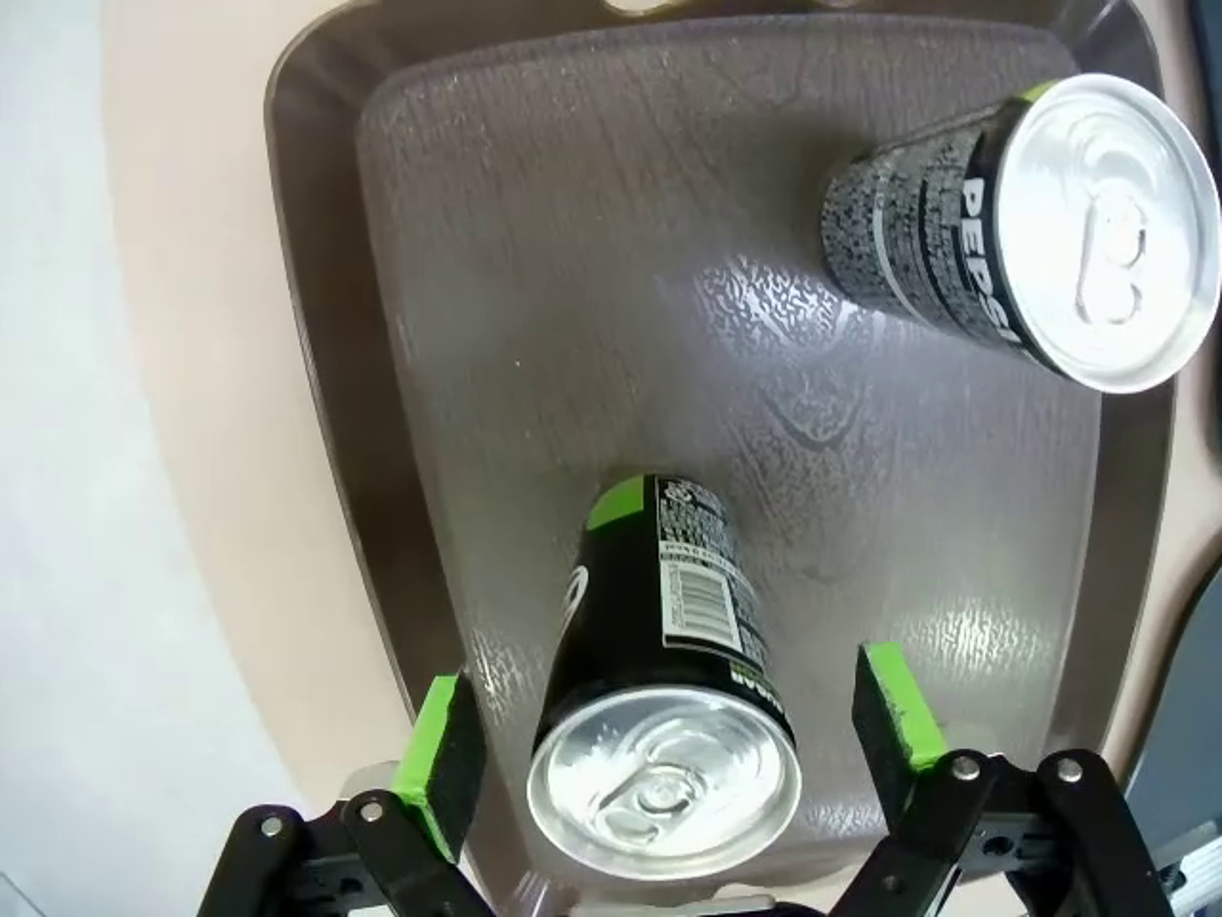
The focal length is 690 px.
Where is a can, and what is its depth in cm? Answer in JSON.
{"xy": [663, 778], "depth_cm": 12.2}
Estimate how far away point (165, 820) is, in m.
0.313
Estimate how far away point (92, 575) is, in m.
0.248
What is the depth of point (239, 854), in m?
0.079
